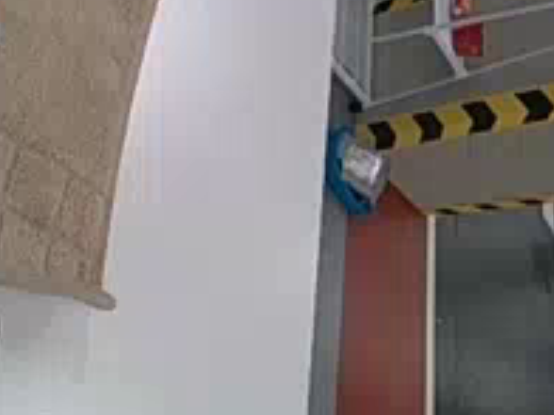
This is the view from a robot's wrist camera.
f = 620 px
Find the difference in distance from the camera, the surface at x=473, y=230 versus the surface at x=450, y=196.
Just about 1.02 m.
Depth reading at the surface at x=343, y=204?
Around 2.38 m.
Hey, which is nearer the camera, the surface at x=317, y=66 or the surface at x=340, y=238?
The surface at x=317, y=66, by the look of it.
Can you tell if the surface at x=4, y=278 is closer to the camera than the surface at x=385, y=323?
Yes.
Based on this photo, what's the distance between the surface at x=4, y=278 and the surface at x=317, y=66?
Roughly 0.37 m in a straight line.
